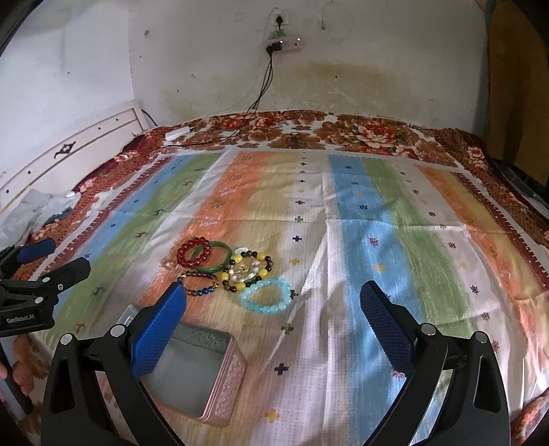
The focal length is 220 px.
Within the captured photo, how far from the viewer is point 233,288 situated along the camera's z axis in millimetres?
296

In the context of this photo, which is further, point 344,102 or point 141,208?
point 344,102

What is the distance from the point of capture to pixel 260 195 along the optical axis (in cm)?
50.8

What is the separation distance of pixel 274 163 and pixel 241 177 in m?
0.130

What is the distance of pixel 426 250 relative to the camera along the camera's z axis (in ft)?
1.079

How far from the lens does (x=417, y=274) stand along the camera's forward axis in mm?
291

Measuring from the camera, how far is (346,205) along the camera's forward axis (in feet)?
1.487

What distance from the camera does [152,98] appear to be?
102.1cm

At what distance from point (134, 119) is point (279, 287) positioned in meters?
1.351

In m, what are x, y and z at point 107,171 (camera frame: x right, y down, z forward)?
(-0.740, -0.231, 0.738)

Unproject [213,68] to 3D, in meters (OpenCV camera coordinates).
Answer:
(-0.316, -0.803, 0.885)

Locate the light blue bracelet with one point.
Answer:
[266,295]

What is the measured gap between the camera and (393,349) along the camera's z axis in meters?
0.066

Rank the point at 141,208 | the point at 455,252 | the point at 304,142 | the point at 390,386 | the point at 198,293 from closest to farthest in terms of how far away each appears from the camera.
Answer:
1. the point at 390,386
2. the point at 198,293
3. the point at 455,252
4. the point at 141,208
5. the point at 304,142

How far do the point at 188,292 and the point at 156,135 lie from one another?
3.400 ft

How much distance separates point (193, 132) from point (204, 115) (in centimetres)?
16.4

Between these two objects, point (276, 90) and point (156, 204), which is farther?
point (276, 90)

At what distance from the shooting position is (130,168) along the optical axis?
74.7 centimetres
